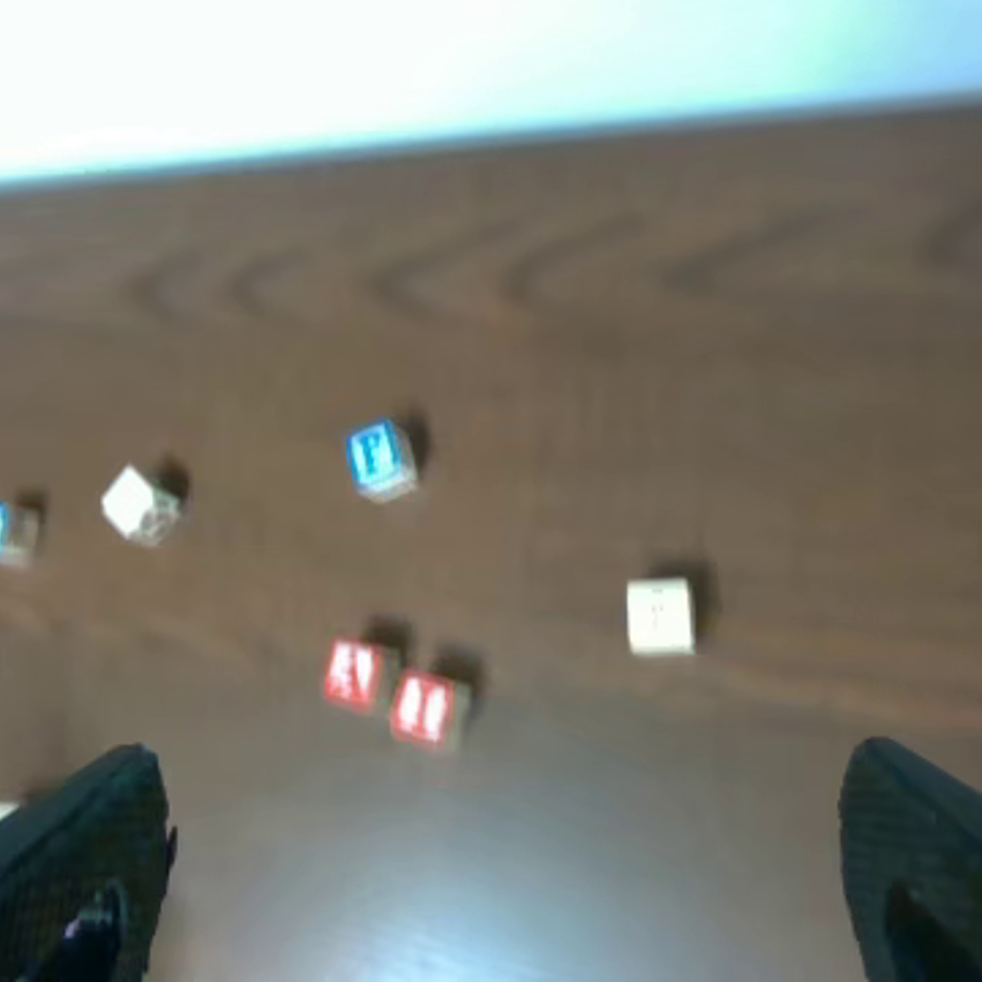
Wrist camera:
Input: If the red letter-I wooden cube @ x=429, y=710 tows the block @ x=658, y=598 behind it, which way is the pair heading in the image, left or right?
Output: left
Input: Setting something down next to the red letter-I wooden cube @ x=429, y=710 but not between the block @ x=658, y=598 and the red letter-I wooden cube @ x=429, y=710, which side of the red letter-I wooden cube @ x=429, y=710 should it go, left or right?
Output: left
